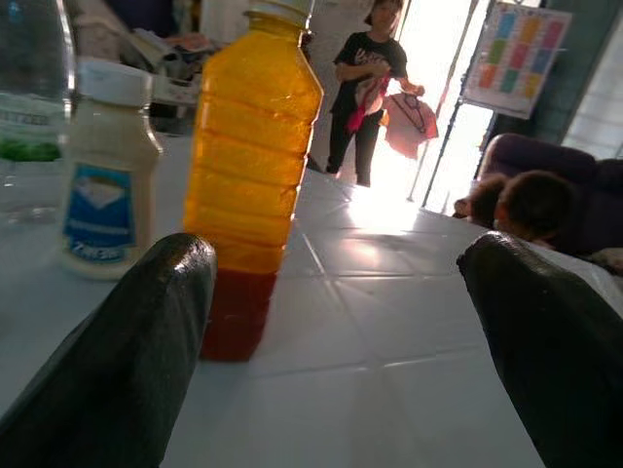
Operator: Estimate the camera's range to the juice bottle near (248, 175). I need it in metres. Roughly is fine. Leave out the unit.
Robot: 0.19
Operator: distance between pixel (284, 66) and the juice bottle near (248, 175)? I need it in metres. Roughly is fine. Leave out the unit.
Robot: 0.05
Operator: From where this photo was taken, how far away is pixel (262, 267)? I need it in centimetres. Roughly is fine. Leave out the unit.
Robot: 21
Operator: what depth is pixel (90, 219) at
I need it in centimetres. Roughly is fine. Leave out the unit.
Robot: 25
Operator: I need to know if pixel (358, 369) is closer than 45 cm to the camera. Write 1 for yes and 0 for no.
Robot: 1
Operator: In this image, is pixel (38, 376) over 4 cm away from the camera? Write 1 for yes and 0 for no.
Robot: 1
